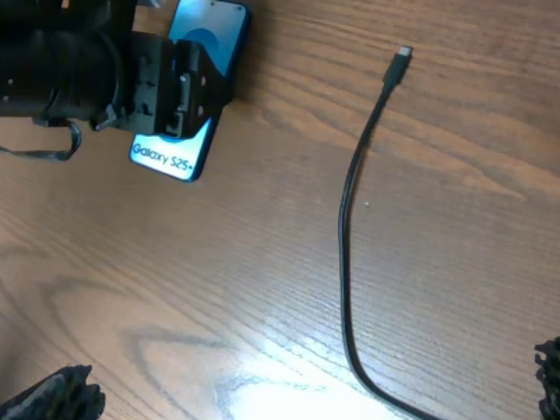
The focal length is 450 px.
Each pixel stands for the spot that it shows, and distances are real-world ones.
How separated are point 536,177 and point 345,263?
144 millimetres

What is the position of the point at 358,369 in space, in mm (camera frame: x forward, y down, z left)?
(330, 118, -58)

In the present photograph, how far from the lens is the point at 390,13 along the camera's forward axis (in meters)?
0.34

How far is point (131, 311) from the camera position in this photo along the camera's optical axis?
0.41 m

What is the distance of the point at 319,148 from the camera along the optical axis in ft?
1.17

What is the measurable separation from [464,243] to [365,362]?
0.11m

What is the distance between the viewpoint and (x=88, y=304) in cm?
43.0

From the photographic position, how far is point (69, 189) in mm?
449

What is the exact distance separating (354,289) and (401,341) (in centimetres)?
5.0

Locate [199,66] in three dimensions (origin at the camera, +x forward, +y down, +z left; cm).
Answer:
(32.3, -10.1, 5.6)

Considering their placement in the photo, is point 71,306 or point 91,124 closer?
point 91,124

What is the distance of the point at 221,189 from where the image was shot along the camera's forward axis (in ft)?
1.27

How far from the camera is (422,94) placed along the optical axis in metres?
0.33

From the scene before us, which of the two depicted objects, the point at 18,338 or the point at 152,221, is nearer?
the point at 152,221

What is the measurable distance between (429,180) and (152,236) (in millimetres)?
241

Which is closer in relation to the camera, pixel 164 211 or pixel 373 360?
pixel 373 360

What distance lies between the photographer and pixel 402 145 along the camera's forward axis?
13.07 inches

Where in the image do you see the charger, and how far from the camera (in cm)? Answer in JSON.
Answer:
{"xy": [347, 226], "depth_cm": 34.3}

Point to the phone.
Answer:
(200,38)
